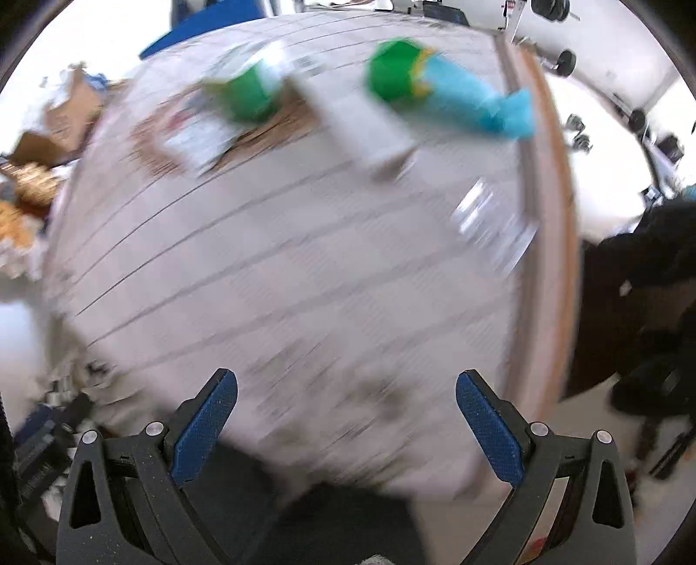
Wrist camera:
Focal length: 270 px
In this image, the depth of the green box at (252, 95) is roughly 0.210 meters.
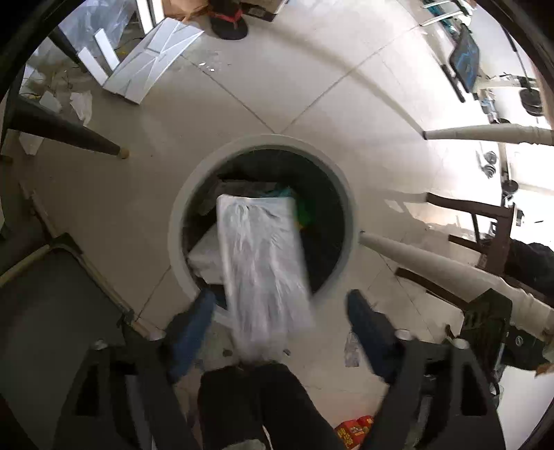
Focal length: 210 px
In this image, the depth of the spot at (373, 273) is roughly 0.698 meters.
